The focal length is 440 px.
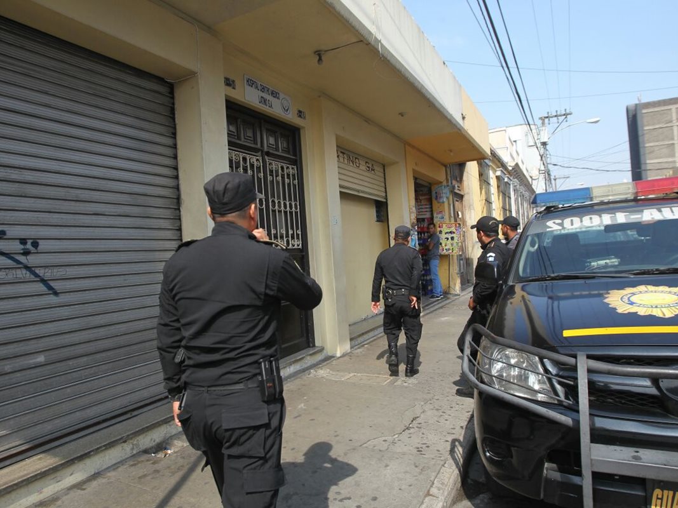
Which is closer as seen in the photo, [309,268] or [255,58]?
[255,58]

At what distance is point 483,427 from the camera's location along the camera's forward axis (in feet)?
7.28

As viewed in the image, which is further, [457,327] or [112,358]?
[457,327]

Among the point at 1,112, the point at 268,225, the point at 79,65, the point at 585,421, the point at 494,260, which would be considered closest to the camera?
the point at 585,421

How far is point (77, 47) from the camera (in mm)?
3717

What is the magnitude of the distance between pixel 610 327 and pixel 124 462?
139 inches

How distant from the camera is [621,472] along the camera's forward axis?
1.75 metres

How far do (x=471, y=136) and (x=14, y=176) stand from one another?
9678mm

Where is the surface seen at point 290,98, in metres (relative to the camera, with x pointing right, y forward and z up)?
(-0.69, 6.17, 2.20)

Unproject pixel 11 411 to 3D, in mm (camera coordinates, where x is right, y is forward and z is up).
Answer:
(-2273, 3048, -1092)

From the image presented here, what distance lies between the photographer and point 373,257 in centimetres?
948

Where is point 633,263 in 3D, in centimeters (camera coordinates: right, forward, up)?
(199, 296, -7)

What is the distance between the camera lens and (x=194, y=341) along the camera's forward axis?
1775 mm

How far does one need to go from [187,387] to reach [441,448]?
2.39 meters

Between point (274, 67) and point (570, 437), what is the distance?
5.35m

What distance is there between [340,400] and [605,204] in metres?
3.12

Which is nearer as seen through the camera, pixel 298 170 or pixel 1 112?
pixel 1 112

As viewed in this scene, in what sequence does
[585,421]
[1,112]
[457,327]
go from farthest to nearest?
[457,327] → [1,112] → [585,421]

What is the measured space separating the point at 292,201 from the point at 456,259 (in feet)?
28.0

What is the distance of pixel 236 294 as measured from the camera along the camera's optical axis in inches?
68.0

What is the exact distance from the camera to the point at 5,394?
3032mm

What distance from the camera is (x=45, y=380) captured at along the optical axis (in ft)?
10.8

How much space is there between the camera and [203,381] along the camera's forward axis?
1766mm
